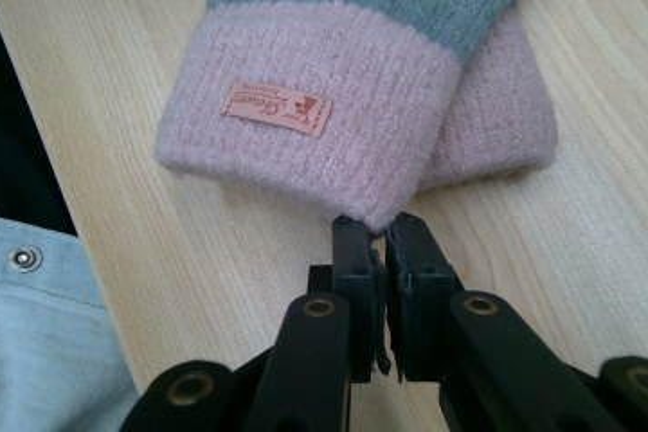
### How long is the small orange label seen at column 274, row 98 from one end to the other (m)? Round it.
0.03 m or so.

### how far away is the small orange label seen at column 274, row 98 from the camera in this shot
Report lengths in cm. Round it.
The camera is 11 cm from the small orange label seen at column 274, row 98.

